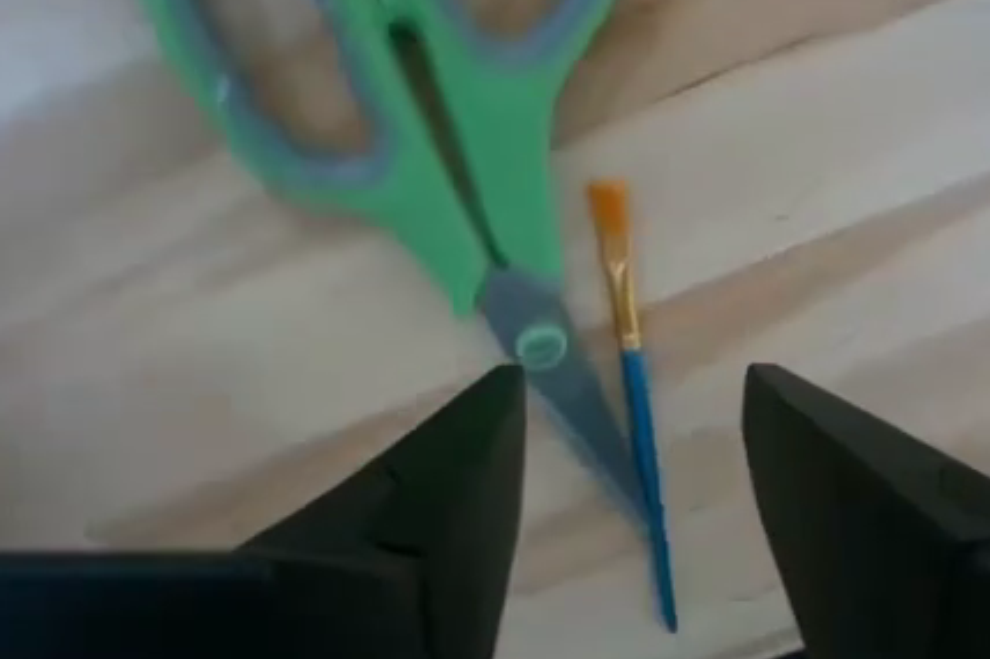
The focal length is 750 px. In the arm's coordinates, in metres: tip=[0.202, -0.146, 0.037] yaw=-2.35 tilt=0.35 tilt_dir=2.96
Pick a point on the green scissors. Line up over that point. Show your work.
Green scissors: pixel (489, 255)
Going straight down, the gripper lands at: (572, 216)
Error right in the picture ≈ -0.017 m
Error up in the picture ≈ -0.004 m
Picture right, in the arm's axes = (cos(yaw), sin(yaw)) = (cos(-2.35), sin(-2.35)) = (-0.703, -0.711)
Picture up, in the arm's axes = (-sin(yaw), cos(yaw)) = (0.711, -0.703)
Move = error right × picture right + error up × picture up = -0.017 × (-0.703, -0.711) + (-0.004) × (0.711, -0.703) = (0.009, 0.015) m
New position = tip + move = (0.202, -0.146) + (0.009, 0.015) = (0.211, -0.131) m
Length of the move = √(0.009² + 0.015²) = 0.017 m
Already lined up (within 0.02 m)? 0.017 < 0.02, so yes
